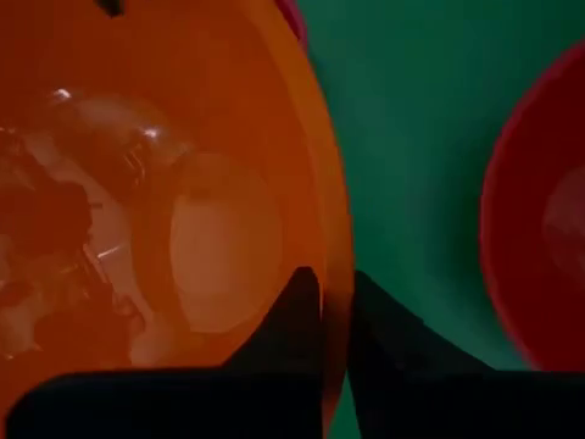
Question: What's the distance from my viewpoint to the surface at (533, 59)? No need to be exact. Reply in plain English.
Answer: Measured from the camera, the surface at (533, 59) is 13 inches away.

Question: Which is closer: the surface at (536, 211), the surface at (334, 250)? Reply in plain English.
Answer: Measured from the camera, the closer of the surface at (536, 211) and the surface at (334, 250) is the surface at (334, 250).

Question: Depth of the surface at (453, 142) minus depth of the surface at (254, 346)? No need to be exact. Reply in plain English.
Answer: The depth offset of the surface at (453, 142) relative to the surface at (254, 346) is 11 inches.

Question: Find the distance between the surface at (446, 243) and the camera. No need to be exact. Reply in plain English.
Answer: The surface at (446, 243) sits 13 inches from the camera.

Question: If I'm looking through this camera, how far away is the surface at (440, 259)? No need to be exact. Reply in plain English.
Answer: The camera is separated from the surface at (440, 259) by 13 inches.

